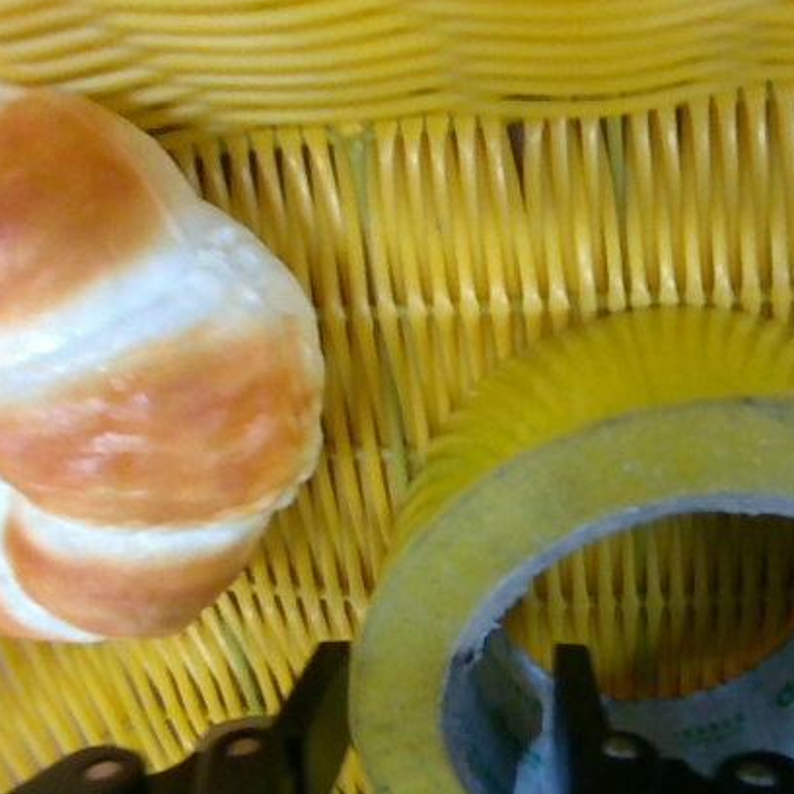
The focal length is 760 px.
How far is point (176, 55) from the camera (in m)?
0.11
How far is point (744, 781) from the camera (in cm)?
10.9
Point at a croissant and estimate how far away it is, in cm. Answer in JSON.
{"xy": [104, 343], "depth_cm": 10.5}
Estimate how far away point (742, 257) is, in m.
0.14
